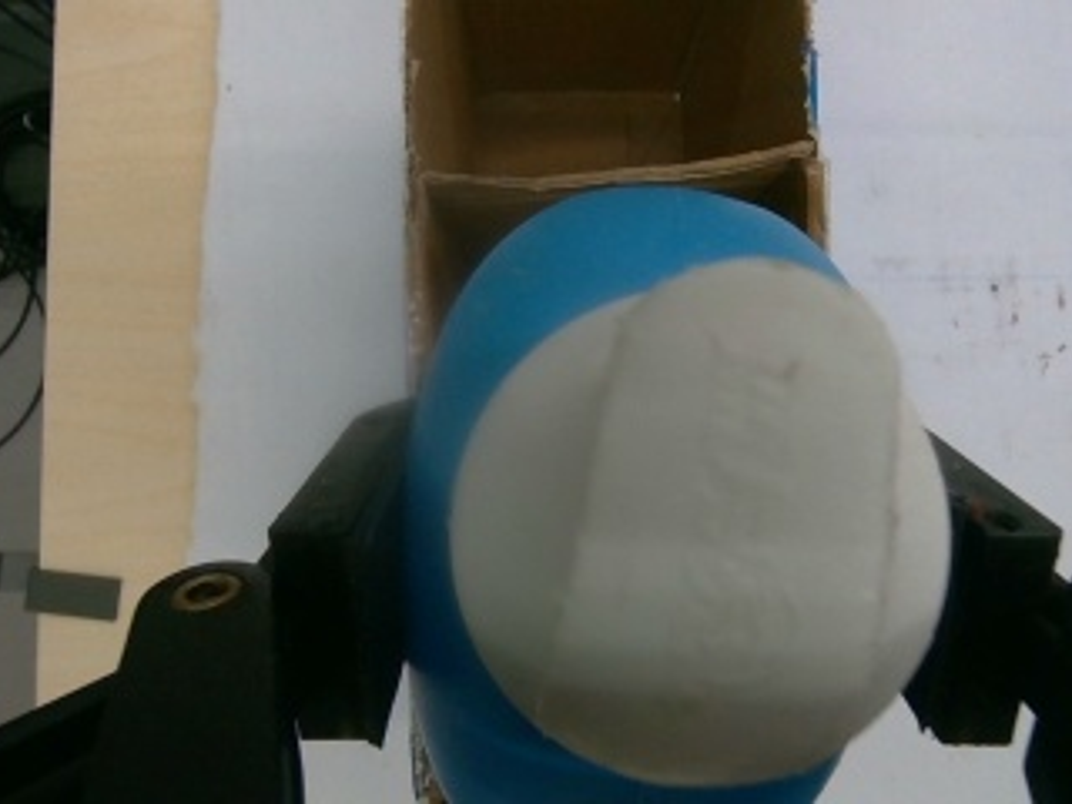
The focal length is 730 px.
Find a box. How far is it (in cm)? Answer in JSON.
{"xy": [577, 95], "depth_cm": 33.4}
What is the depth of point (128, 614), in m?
0.351
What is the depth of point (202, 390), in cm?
34.2
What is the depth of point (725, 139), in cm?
25.6
